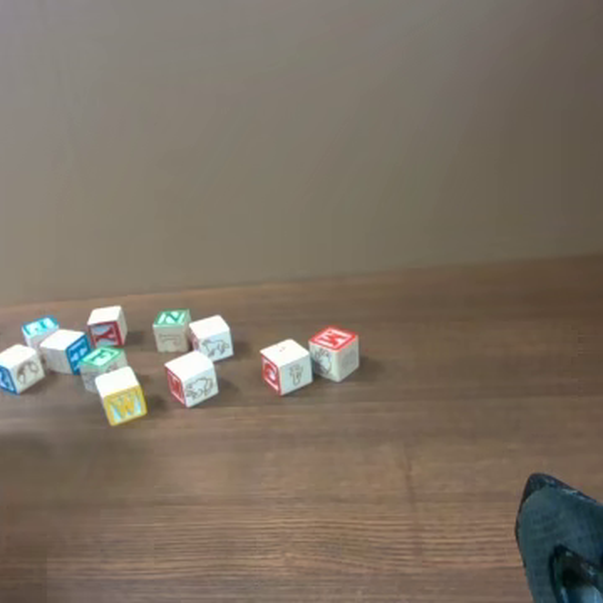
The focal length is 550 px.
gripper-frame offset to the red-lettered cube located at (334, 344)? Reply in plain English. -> The hand-frame displacement from the fingertips to the red-lettered cube located at (334, 344) is 0.061 m to the right, 0.144 m down and 0.315 m forward.
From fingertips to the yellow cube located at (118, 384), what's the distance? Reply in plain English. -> Approximately 0.344 m.
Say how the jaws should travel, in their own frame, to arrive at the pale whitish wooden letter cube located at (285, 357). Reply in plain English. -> The gripper should go 0.021 m to the right, 0.149 m down and 0.301 m forward.
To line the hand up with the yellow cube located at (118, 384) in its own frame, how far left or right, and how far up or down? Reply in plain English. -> To center the yellow cube located at (118, 384) on the tool axis, the gripper moves 0.109 m to the left and 0.163 m down.
